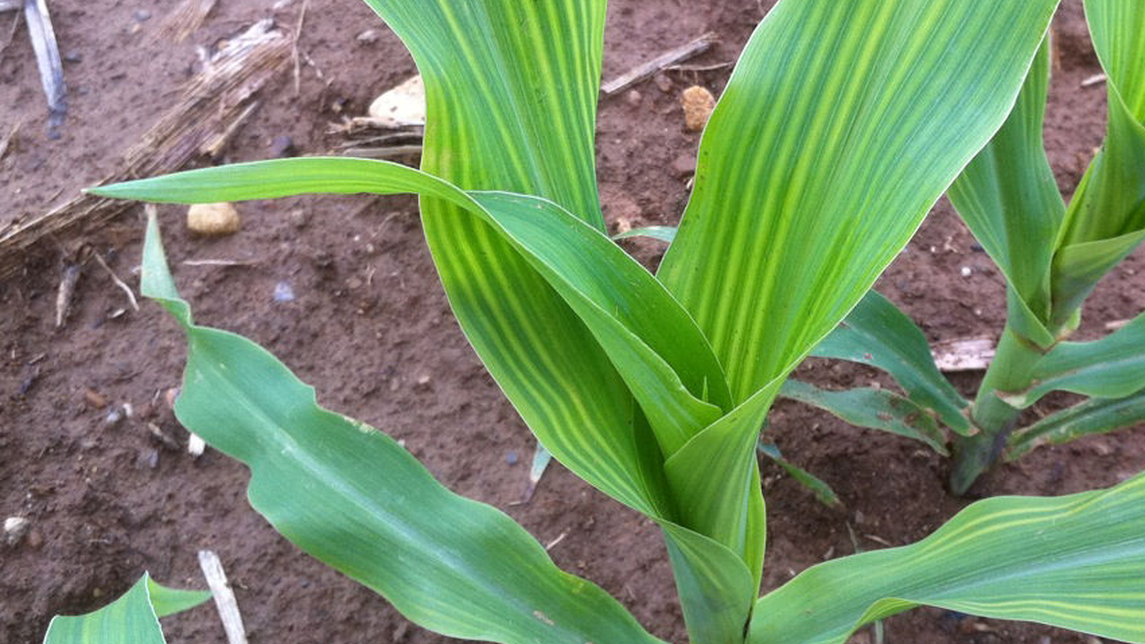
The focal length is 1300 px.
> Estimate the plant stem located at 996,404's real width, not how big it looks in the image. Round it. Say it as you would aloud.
One centimetre.
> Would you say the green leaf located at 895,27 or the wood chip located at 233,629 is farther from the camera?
The wood chip.
